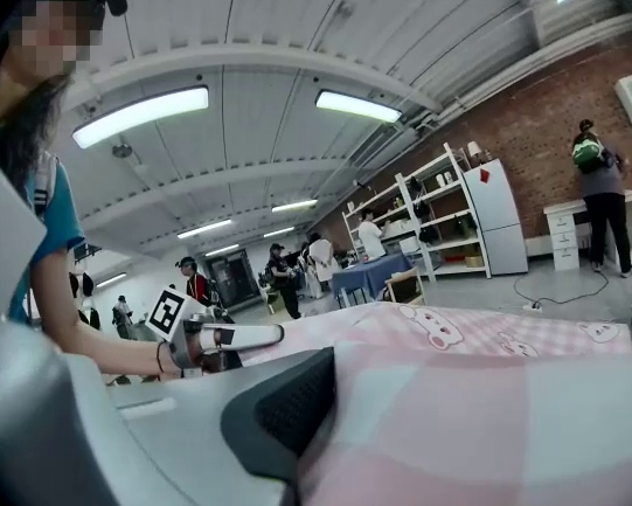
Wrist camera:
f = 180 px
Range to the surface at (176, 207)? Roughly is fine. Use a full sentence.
The camera is separated from the surface at (176, 207) by 3.0 m.
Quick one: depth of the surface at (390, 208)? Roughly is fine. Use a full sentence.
The surface at (390, 208) lies at roughly 3.5 m from the camera.
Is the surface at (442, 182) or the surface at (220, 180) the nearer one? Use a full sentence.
Comparing how far the surface at (442, 182) and the surface at (220, 180) are from the camera, the nearer is the surface at (442, 182).
